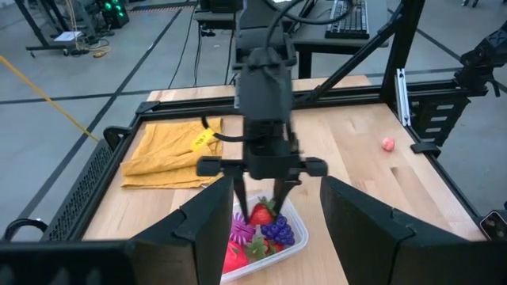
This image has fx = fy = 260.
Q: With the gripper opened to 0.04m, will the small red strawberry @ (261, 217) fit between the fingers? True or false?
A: true
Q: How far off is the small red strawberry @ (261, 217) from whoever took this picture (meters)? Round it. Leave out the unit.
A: 0.38
